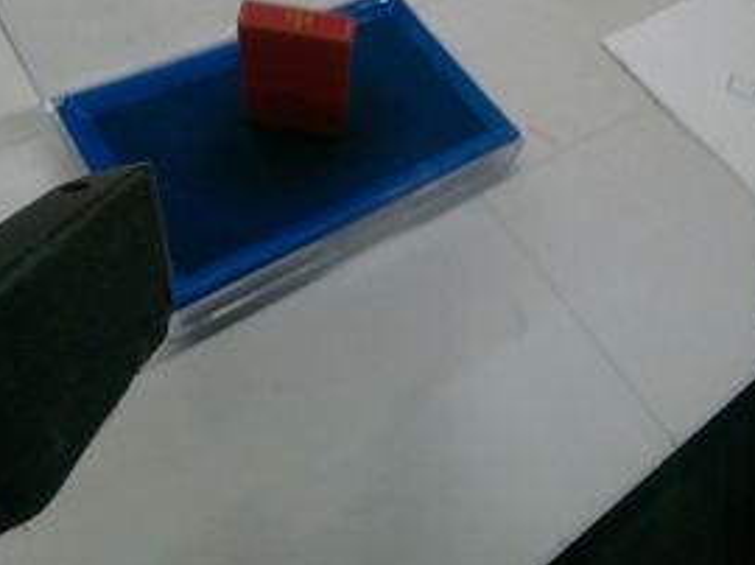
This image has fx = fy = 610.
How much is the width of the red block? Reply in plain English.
To grasp the red block, the gripper must open about 3.1 centimetres.
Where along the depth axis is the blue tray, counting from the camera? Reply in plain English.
The distance from the camera to the blue tray comes out to 19.3 centimetres.
